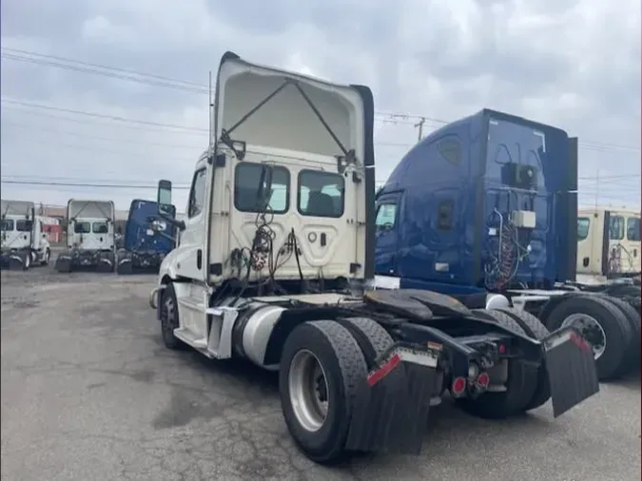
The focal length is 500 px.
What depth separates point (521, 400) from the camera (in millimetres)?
4004

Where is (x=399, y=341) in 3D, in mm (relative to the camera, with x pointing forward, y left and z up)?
(3400, -538, -691)

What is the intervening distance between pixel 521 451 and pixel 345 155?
3.82 metres

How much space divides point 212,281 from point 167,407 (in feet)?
4.81

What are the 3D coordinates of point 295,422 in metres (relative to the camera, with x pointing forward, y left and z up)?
(3.72, 0.19, -1.36)

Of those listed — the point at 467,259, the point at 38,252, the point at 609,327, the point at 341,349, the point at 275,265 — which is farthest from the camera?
the point at 467,259

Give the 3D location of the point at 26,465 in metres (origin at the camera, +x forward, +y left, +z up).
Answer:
(1.79, 1.06, -0.81)

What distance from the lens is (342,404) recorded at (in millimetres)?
3178

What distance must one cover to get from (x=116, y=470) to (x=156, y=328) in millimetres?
5049

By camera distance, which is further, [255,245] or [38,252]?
[255,245]

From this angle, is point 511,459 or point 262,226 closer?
point 511,459

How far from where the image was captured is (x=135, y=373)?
4832 mm

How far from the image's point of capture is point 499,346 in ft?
12.4

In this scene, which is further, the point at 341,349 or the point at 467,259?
the point at 467,259

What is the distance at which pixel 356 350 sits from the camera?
3.34 meters

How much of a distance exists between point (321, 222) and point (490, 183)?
261 cm

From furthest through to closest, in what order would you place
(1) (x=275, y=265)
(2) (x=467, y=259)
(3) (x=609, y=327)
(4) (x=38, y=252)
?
(2) (x=467, y=259) > (1) (x=275, y=265) > (3) (x=609, y=327) > (4) (x=38, y=252)

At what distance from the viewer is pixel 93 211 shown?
2.93 m

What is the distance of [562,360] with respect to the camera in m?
3.71

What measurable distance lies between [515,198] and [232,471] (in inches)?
221

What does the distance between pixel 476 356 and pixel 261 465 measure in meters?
1.67

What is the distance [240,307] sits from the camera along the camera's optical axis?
16.6 ft

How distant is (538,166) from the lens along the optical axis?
7.52m
